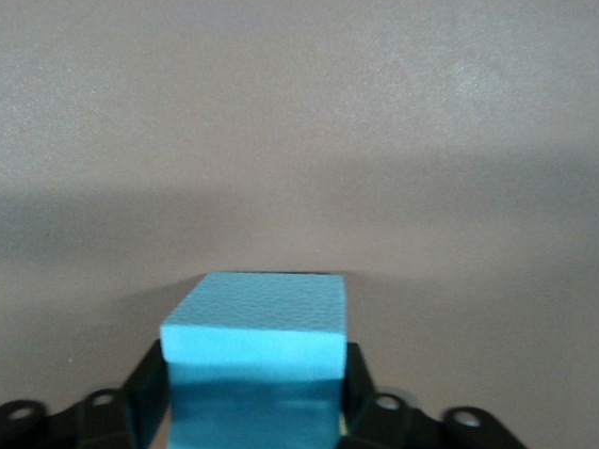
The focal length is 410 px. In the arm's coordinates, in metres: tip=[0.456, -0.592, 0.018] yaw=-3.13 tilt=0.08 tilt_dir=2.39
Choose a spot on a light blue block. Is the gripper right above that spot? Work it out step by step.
Light blue block: pixel (259, 320)
Spot straight below the gripper: (256, 373)
Offset right in the picture ≈ 0.001 m
Offset up in the picture ≈ 0.033 m
Picture right, in the arm's axes = (cos(yaw), sin(yaw)) = (cos(-3.13), sin(-3.13)) = (-1.000, -0.012)
Picture up, in the arm's axes = (-sin(yaw), cos(yaw)) = (0.012, -1.000)
Move = offset right × picture right + offset up × picture up = 0.001 × (-1.000, -0.012) + 0.033 × (0.012, -1.000) = (-0.001, -0.033) m
New position = tip + move = (0.456, -0.592) + (-0.001, -0.033) = (0.455, -0.625) m
Distance to move = √((-0.001)² + (-0.033)²) = 0.033 m
Lined up (within 0.02 m)? 0.033 ≥ 0.02, so no
